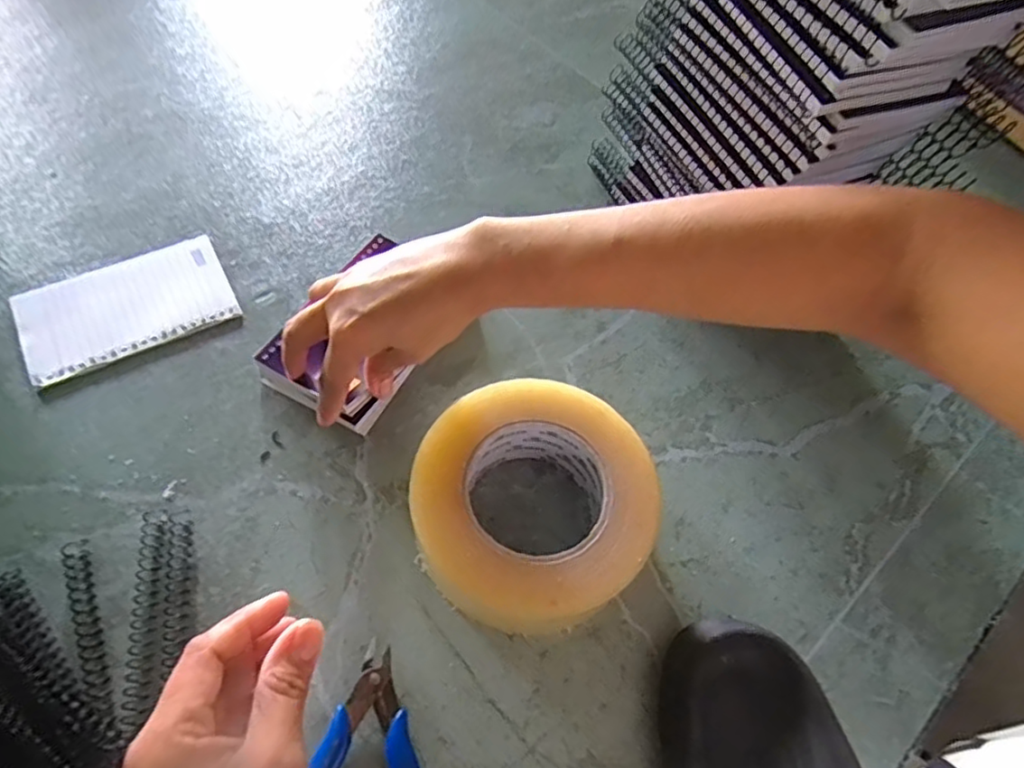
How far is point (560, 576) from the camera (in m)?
0.326
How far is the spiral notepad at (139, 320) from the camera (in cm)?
43.0
